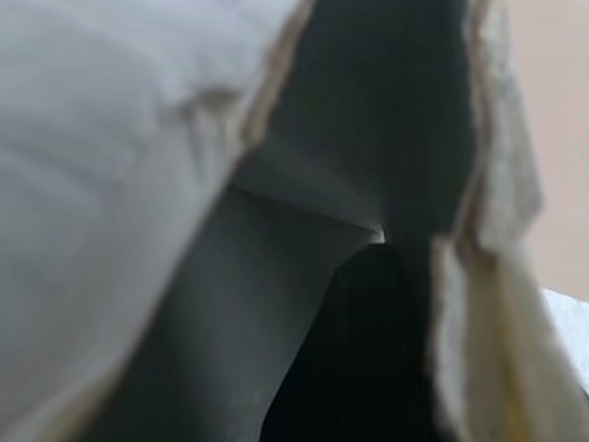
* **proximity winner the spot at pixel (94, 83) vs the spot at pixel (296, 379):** The spot at pixel (296, 379)
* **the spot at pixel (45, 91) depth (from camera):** 99 mm
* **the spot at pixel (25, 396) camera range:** 80 mm
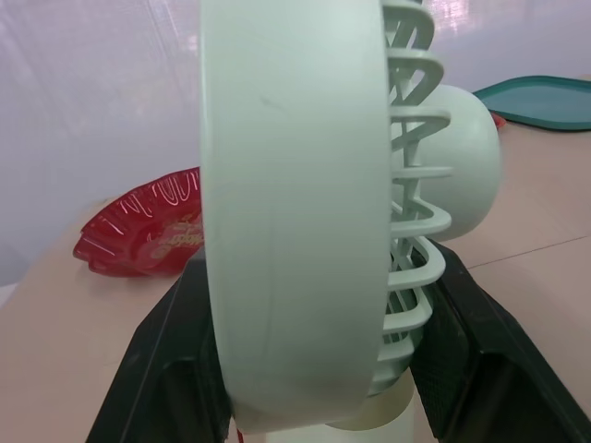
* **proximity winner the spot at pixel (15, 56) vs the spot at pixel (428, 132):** The spot at pixel (428, 132)
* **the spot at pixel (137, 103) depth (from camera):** 696 mm
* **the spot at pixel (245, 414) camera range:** 65 mm
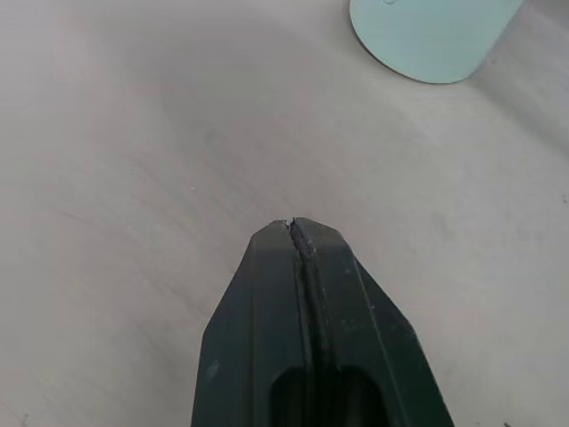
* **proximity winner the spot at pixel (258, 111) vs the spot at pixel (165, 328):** The spot at pixel (165, 328)
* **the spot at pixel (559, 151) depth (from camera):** 228 mm
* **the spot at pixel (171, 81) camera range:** 190 mm
